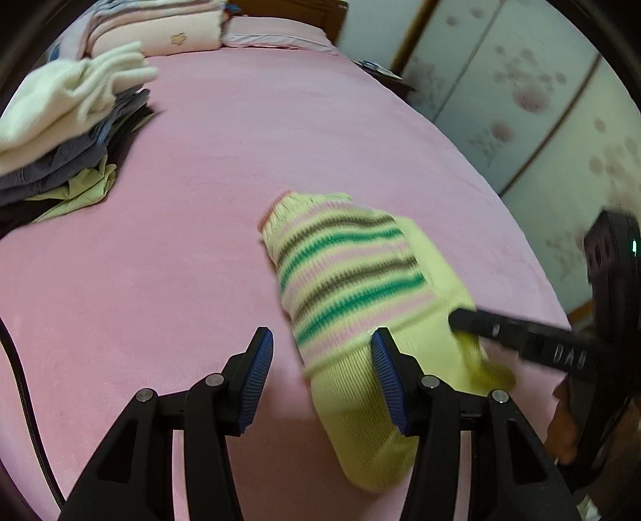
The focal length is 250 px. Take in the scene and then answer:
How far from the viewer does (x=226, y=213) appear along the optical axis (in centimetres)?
22.3

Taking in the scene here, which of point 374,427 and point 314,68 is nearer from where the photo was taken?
point 374,427

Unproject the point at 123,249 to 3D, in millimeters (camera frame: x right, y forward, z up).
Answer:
(-177, 169, 20)

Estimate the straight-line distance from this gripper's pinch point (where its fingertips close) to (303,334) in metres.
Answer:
0.020

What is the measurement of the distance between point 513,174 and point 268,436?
4.515 ft

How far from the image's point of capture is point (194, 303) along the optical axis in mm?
168

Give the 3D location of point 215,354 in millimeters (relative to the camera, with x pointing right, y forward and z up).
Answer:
(-72, 153, -57)

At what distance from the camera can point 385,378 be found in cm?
9.5

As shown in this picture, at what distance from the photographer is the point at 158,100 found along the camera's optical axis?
0.330 metres

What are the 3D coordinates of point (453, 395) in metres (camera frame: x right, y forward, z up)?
(0.044, 0.066, -0.041)

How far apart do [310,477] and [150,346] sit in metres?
0.143

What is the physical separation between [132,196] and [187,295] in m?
0.148

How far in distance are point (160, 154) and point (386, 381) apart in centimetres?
34.8

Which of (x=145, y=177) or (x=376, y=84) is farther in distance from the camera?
(x=376, y=84)

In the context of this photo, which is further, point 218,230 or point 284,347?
point 218,230

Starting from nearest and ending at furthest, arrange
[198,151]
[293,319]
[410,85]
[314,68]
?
[293,319] < [198,151] < [314,68] < [410,85]

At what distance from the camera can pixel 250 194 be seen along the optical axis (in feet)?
0.805

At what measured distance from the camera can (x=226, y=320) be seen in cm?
16.9

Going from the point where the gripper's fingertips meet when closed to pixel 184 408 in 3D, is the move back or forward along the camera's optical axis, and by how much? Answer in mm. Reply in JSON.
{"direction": "back", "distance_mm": 65}

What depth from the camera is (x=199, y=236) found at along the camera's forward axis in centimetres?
20.0

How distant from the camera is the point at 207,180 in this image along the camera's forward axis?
0.242m

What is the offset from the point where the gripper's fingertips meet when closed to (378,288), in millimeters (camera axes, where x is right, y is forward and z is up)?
(35, 13, 24)

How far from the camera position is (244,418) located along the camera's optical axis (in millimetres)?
70

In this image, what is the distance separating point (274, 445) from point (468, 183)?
57.9 centimetres

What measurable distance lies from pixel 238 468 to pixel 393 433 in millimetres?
100

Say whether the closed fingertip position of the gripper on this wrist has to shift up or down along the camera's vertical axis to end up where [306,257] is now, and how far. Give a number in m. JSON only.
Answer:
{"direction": "up", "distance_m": 0.044}

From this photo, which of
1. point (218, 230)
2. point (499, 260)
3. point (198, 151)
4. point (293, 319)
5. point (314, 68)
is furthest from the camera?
point (314, 68)
